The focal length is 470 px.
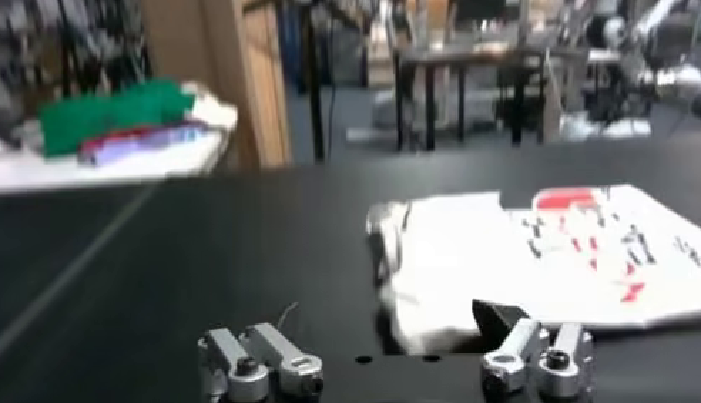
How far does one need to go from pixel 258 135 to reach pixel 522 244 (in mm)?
860

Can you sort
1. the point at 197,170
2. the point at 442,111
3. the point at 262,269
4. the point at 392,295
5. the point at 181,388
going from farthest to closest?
the point at 442,111, the point at 197,170, the point at 262,269, the point at 392,295, the point at 181,388

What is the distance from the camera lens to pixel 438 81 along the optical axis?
13.155ft

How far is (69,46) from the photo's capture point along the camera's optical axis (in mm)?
2741

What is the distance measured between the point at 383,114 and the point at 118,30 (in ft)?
7.11

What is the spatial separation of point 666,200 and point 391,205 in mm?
320

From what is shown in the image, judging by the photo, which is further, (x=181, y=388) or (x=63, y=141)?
(x=63, y=141)

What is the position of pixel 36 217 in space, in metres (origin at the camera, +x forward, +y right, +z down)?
(0.624, -0.410, 0.021)

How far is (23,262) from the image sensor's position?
0.51 m

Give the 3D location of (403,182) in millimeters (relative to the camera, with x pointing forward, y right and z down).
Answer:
(633, 73, -25)

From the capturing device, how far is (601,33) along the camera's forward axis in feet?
8.72

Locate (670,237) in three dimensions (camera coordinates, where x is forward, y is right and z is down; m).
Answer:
(0.407, 0.289, 0.032)

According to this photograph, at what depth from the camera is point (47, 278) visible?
47.3 centimetres

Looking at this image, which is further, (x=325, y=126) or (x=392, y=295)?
(x=325, y=126)

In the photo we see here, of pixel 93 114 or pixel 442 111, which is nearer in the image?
pixel 93 114

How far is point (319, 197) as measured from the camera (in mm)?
614

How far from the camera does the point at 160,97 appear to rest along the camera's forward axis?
0.98 metres

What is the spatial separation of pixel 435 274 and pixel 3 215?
0.59 m

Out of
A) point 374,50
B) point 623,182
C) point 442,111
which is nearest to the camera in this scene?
point 623,182

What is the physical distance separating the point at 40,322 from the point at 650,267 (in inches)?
20.19

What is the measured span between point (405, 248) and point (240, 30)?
82.0 cm

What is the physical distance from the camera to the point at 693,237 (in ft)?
1.35

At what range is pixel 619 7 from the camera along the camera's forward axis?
2.64 m
